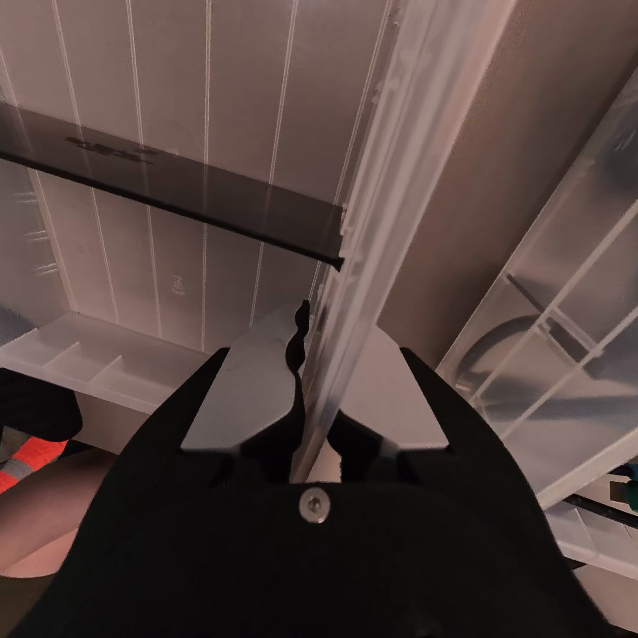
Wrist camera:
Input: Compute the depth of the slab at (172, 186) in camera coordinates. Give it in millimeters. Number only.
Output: 103
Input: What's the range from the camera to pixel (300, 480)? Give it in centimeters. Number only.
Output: 10
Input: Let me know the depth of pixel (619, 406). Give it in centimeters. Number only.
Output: 6
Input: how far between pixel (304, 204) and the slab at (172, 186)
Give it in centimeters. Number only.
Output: 5
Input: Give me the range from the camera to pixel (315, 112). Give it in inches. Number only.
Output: 5
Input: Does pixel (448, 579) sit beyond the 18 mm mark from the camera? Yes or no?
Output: yes
